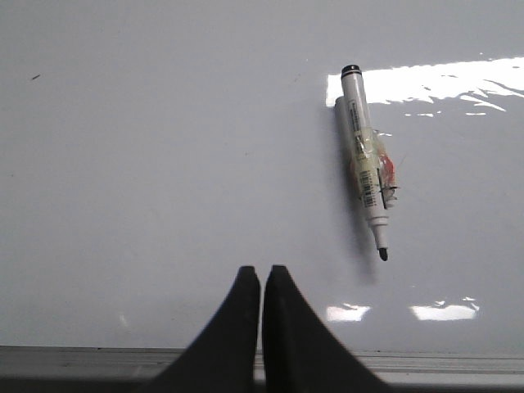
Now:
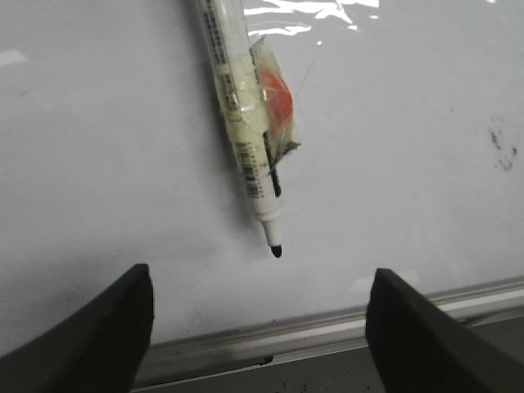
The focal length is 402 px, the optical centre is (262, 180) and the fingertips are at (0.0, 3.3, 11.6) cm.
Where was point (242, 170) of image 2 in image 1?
[363, 189]
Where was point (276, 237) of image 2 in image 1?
[383, 241]
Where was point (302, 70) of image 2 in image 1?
[400, 156]
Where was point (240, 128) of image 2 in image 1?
[363, 162]
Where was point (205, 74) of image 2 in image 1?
[342, 154]
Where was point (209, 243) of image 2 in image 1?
[331, 262]
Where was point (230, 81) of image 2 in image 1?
[360, 138]
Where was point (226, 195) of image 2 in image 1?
[347, 227]
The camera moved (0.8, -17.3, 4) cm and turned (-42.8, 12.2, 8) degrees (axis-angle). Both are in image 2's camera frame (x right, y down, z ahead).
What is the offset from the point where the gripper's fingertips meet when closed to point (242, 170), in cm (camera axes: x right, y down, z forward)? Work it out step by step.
Same point in image 1: (363, 189)
Lens distortion: small
Without the rotation = (363, 189) rotated by (42.8, -12.2, -8) degrees = (264, -184)
Disparity in y = -184 - 170 = -354 px
Pixels from centre = -184 - 180 = -364 px
Depth = (focal length * move down - pixels from centre * move ahead) / disparity = (402 * (-17.3) - (-364) * 4) / (-354) = (-6954.6 - (-1456)) / (-354) = -5498.6 / (-354) = 15.5 cm
Right of the camera = (x - centre x) * depth / focal length = (242 - 262) * 15.5 / 402 = -0.8 cm
Down from the camera = (y - centre y) * depth / focal length = (170 - 180) * 15.5 / 402 = -0.4 cm
From the fingertips = (right, down, depth) - fingertips = (-0.8, -0.4, 15.5) - (0.0, 3.3, 11.6) = (-0.8, -3.7, 3.9) cm
If I closed now, would that point be between the fingertips? no
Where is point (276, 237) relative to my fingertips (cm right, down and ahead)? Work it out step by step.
Same point in image 1: (383, 241)
Lens distortion: small
Without the rotation = (383, 241) rotated by (42.8, -12.2, -8) degrees = (289, -104)
Disparity in y = -104 - 237 = -341 px
Pixels from centre = -104 - 180 = -284 px
Depth = (focal length * move down - pixels from centre * move ahead) / disparity = (402 * (-17.3) - (-284) * 4) / (-341) = (-6954.6 - (-1136)) / (-341) = -5818.6 / (-341) = 17.1 cm
Right of the camera = (x - centre x) * depth / focal length = (276 - 262) * 17.1 / 402 = 0.6 cm
Down from the camera = (y - centre y) * depth / focal length = (237 - 180) * 17.1 / 402 = 2.4 cm
From the fingertips = (right, down, depth) - fingertips = (0.6, 2.4, 17.1) - (0.0, 3.3, 11.6) = (0.6, -0.9, 5.5) cm
If I closed now, would that point be between the fingertips? no
